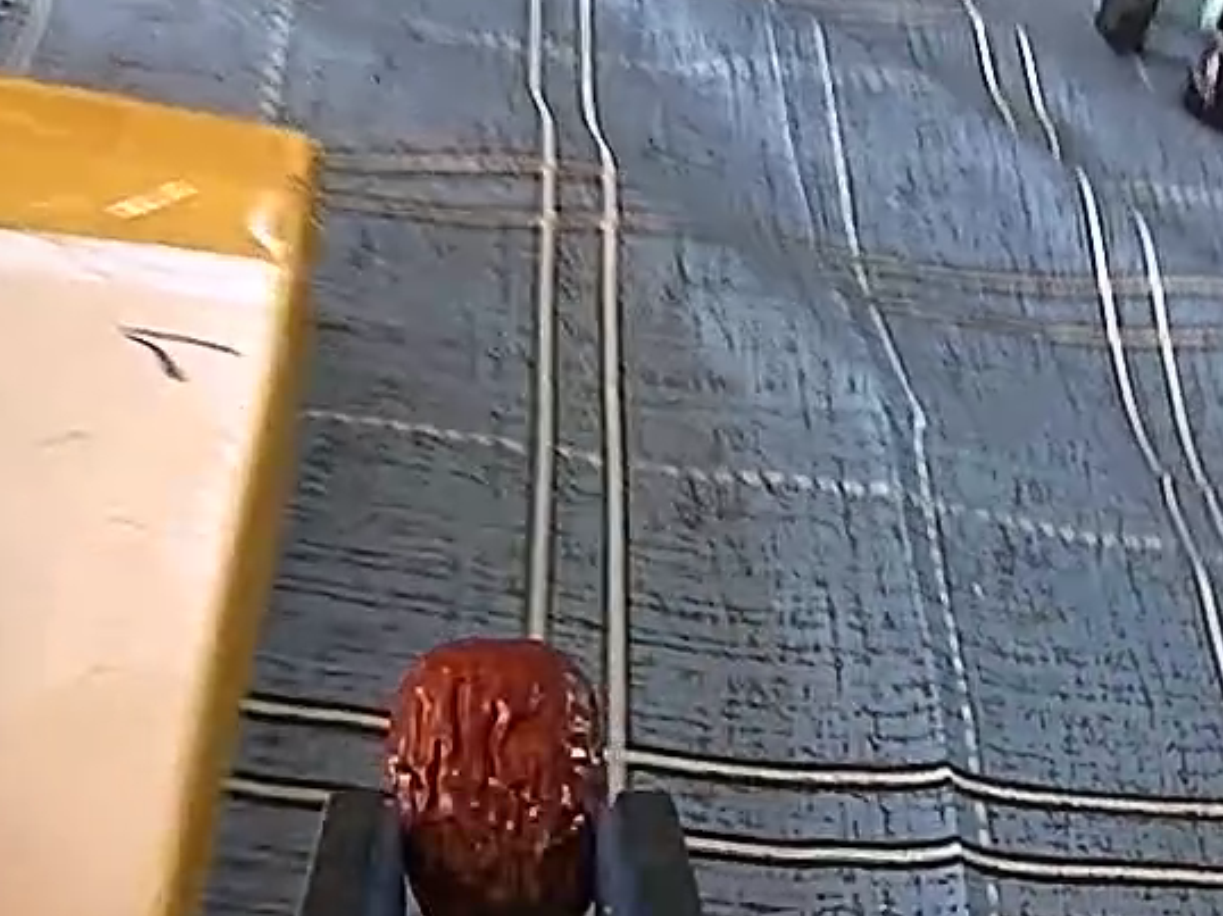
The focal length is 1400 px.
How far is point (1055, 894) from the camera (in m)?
0.23
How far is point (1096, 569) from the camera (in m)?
0.29
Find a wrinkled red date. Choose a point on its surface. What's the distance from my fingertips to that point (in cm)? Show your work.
Where the fingertips would meet: pixel (498, 832), depth ~ 13.1 cm
Wrinkled red date: pixel (498, 794), depth ~ 12.1 cm
Forward = object depth - fingertip depth = 12.1 - 13.1 = -1.0 cm
Right of the fingertips ~ 0.0 cm
Down from the fingertips ~ -0.6 cm
Total distance = sqrt(forward**2 + right**2 + down**2) = sqrt((-1.0)**2 + 0.0**2 + (-0.6)**2) = 1.2 cm
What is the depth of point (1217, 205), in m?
0.39
